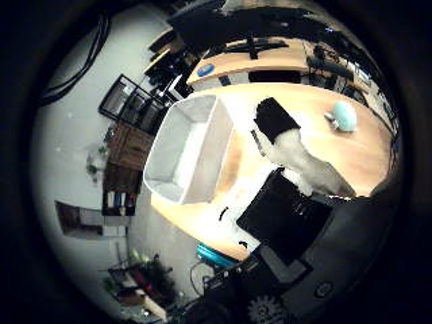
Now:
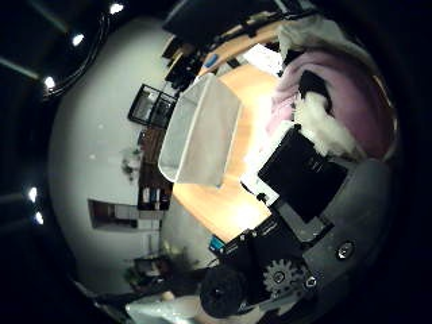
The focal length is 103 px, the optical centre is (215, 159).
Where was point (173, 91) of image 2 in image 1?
[150, 87]
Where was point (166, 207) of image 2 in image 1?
[132, 213]
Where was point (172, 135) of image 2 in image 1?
[161, 146]
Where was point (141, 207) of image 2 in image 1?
[105, 212]
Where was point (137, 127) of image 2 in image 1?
[105, 121]
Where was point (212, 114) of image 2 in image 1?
[214, 137]
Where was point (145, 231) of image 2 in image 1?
[111, 238]
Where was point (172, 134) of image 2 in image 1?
[161, 145]
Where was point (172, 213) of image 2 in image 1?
[139, 220]
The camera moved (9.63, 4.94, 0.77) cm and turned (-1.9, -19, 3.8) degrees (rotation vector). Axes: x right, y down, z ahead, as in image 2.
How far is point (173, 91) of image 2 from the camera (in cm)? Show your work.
In image 1: (150, 87)
Lens distortion: too large to triangulate
Estimated depth ≈ 253.3 cm
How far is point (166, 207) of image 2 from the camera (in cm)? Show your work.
In image 1: (132, 213)
Lens distortion: too large to triangulate
Estimated depth ≈ 246.1 cm
